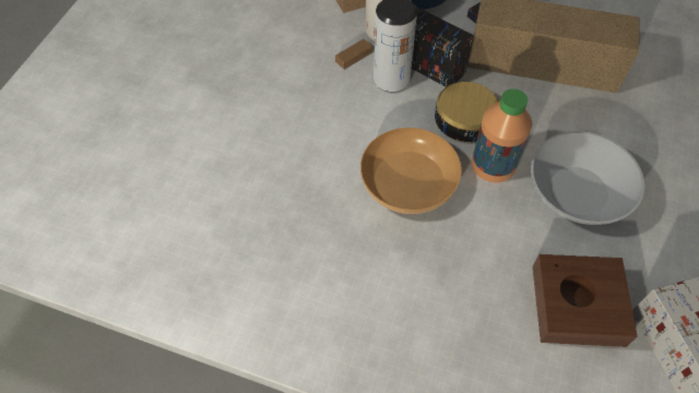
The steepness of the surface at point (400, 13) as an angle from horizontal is 0 degrees.
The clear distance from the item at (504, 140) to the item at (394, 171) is 2.4 cm.
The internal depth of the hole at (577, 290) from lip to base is 2.4 cm.
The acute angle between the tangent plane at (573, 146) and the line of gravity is 40 degrees.
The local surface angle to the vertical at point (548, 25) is 90 degrees.
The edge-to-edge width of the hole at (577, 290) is 3.9 cm.
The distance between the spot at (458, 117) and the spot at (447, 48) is 9.7 cm.
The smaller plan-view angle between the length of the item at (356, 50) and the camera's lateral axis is 39 degrees.
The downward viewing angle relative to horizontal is 58 degrees.
